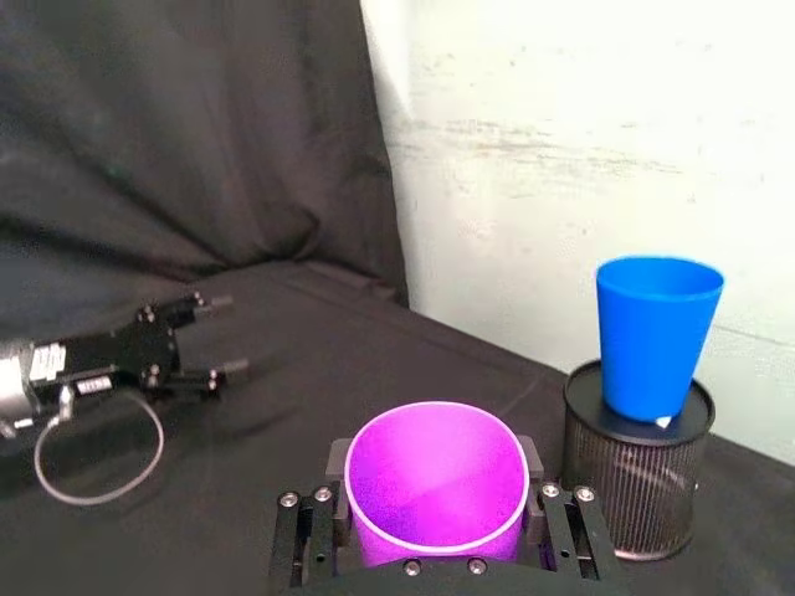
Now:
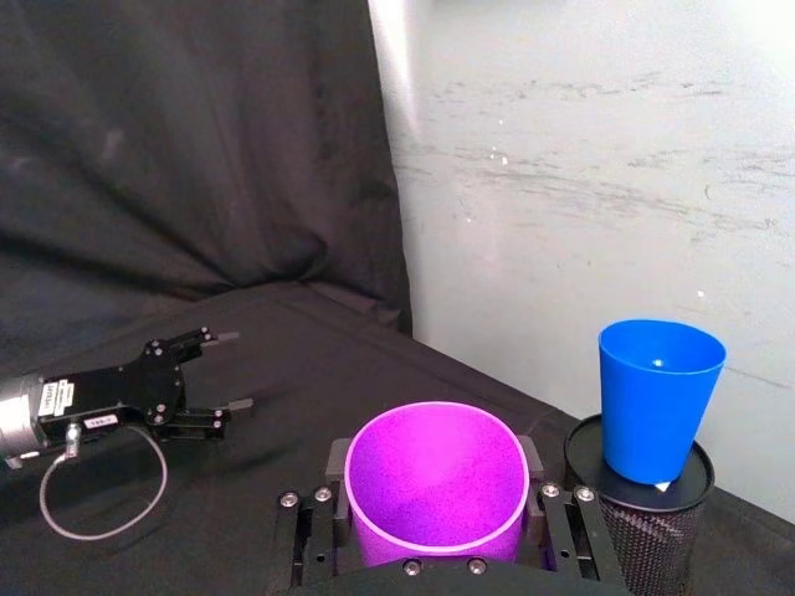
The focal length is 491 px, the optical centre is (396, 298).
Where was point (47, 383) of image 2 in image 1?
[38, 347]
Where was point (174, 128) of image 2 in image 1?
[161, 105]
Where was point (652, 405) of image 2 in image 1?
[651, 335]
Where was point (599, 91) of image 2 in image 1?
[590, 53]
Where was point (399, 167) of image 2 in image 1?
[391, 144]
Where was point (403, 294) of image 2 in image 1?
[398, 272]
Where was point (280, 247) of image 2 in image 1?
[273, 226]
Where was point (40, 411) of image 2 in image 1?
[32, 375]
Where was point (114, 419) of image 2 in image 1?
[108, 382]
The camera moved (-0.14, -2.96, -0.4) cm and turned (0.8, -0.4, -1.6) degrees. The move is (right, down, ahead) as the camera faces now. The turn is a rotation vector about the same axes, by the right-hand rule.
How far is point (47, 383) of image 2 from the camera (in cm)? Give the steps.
Match in image 1: (38, 347)
Lens distortion: small
Corrected for the turn = (38, 347) rotated by (-0.8, 0.4, 1.6) degrees = (41, 344)
Disparity in y = 344 - 383 = -39 px
Pixels from centre = 344 - 298 = 46 px
Depth = (focal length · move down - pixels from centre · move ahead) / disparity = (491 · (-2.96) - 46 · (-0.4)) / (-39) = (-1453.36 - (-18.4)) / (-39) = -1434.96 / (-39) = 36.8 cm
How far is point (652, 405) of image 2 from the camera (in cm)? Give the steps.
Match in image 1: (651, 335)
Lens distortion: small
Corrected for the turn = (651, 335) rotated by (-0.8, 0.4, 1.6) degrees = (654, 349)
Disparity in y = 349 - 405 = -56 px
Pixels from centre = 349 - 298 = 51 px
Depth = (focal length · move down - pixels from centre · move ahead) / disparity = (491 · (-2.96) - 51 · (-0.4)) / (-56) = (-1453.36 - (-20.4)) / (-56) = -1432.96 / (-56) = 25.6 cm
